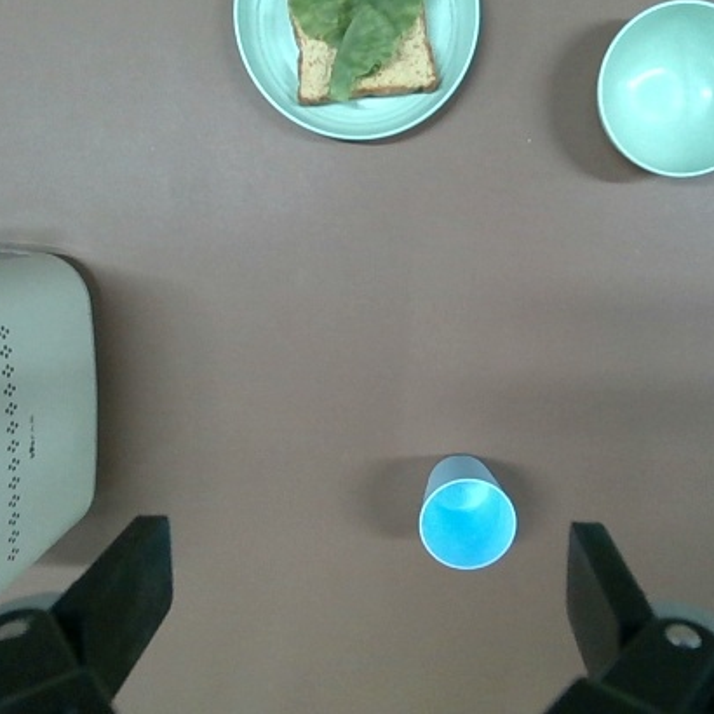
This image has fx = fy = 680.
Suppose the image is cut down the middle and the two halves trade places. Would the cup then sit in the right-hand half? No.
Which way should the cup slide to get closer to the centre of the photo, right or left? Left.
